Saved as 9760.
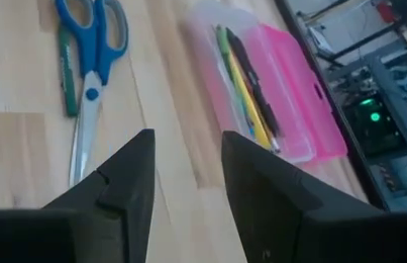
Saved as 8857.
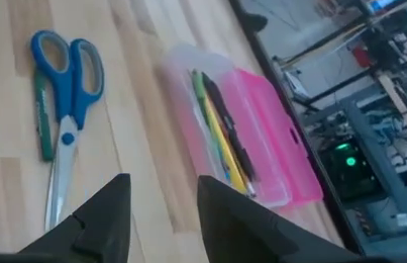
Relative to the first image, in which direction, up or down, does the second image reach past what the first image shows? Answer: up
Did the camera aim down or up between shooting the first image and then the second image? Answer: up
